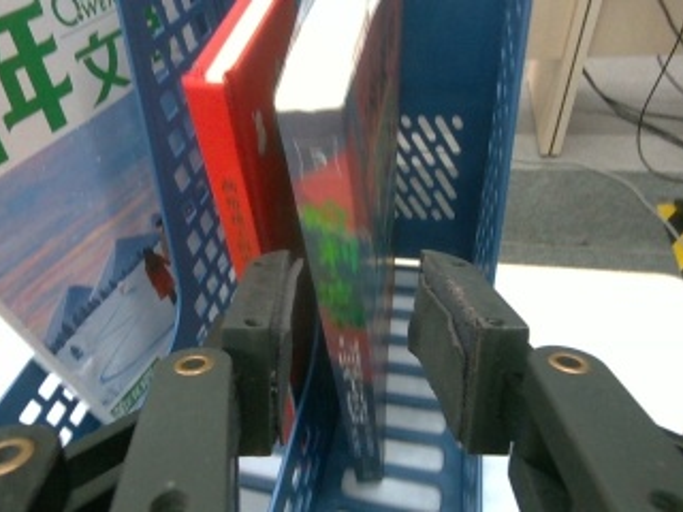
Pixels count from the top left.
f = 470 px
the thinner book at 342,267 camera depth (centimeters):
14.1
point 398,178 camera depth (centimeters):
34.1
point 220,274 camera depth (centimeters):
30.6
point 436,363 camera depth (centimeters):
9.3
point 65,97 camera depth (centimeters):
22.4
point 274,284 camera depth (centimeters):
8.6
